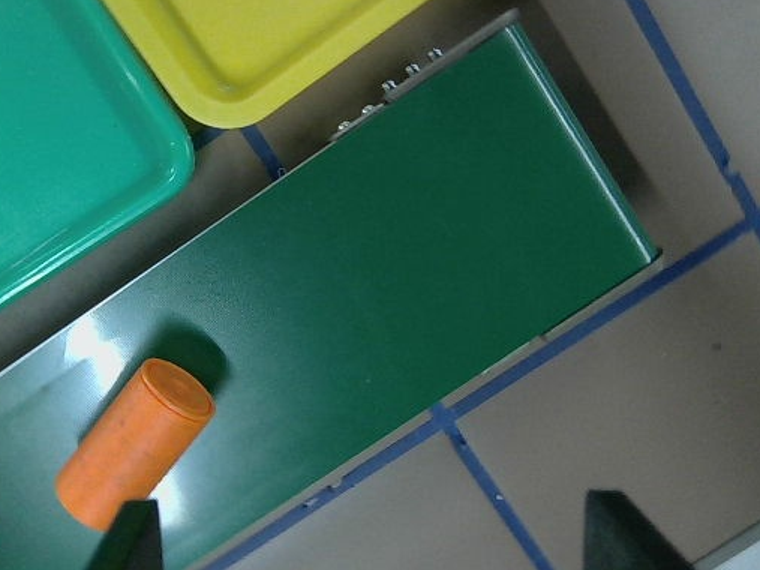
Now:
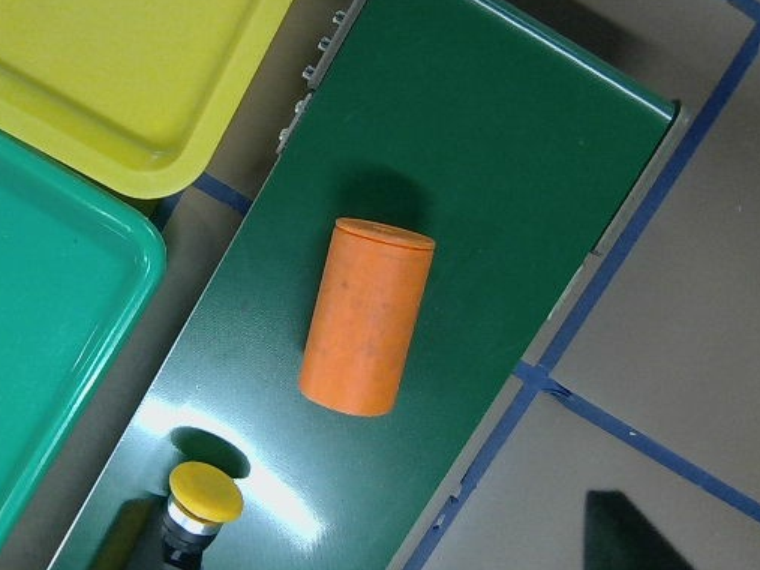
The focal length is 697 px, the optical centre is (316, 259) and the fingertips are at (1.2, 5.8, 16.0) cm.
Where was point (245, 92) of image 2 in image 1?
[326, 73]
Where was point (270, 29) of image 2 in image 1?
[370, 33]
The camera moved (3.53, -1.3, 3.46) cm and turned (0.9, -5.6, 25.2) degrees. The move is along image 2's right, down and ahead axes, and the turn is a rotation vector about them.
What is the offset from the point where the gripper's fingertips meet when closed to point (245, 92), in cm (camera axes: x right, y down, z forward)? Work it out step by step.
Match in image 1: (326, 73)
Lens distortion: small
Without the rotation = (326, 73) rotated by (-0.9, 5.6, -25.2) degrees = (314, 83)
Disparity in x = 314 - 245 = 69 px
Pixels from centre = 314 - 316 = -2 px
Depth = (focal length * move right - pixels from centre * move ahead) / disparity = (697 * 3.53 - (-2) * 3.46) / 69 = (2460.41 - (-6.92)) / 69 = 2467.33 / 69 = 35.8 cm
Right of the camera = (x - centre x) * depth / focal length = (245 - 316) * 35.8 / 697 = -3.6 cm
Down from the camera = (y - centre y) * depth / focal length = (92 - 259) * 35.8 / 697 = -8.6 cm
From the fingertips = (right, down, depth) - fingertips = (-3.6, -8.6, 35.8) - (1.2, 5.8, 16.0) = (-4.8, -14.4, 19.8) cm
Is that point where the fingertips would close? no
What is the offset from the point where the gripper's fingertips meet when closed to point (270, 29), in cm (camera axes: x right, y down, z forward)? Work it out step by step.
Match in image 1: (370, 33)
Lens distortion: small
Without the rotation = (370, 33) rotated by (-0.9, 5.6, -25.2) degrees = (337, 27)
Disparity in x = 337 - 270 = 67 px
Pixels from centre = 337 - 316 = 21 px
Depth = (focal length * move right - pixels from centre * move ahead) / disparity = (697 * 3.53 - 21 * 3.46) / 67 = (2460.41 - 72.66) / 67 = 2387.75 / 67 = 35.6 cm
Right of the camera = (x - centre x) * depth / focal length = (270 - 316) * 35.6 / 697 = -2.3 cm
Down from the camera = (y - centre y) * depth / focal length = (29 - 259) * 35.6 / 697 = -11.7 cm
From the fingertips = (right, down, depth) - fingertips = (-2.3, -11.7, 35.6) - (1.2, 5.8, 16.0) = (-3.5, -17.5, 19.6) cm
Is that point where the fingertips would close? no
